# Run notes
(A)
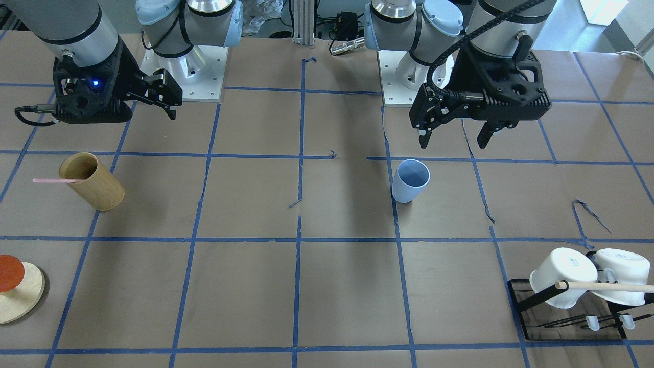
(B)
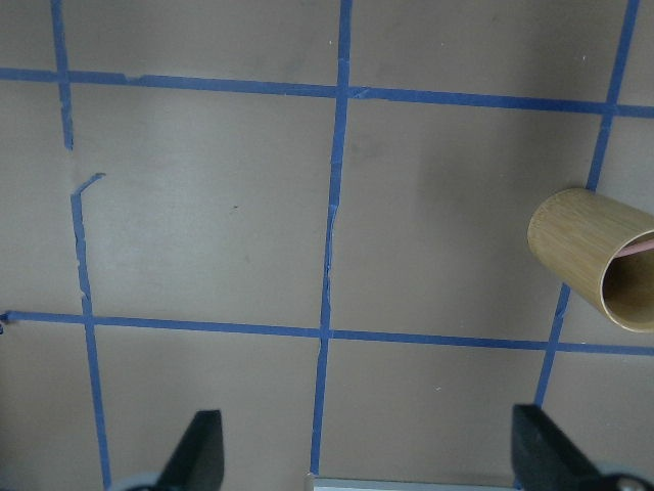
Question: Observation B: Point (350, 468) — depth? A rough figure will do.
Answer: 22 inches

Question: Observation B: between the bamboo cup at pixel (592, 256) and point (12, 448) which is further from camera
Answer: point (12, 448)

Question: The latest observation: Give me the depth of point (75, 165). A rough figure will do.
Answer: 17 inches

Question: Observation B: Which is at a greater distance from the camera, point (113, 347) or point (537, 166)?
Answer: point (113, 347)

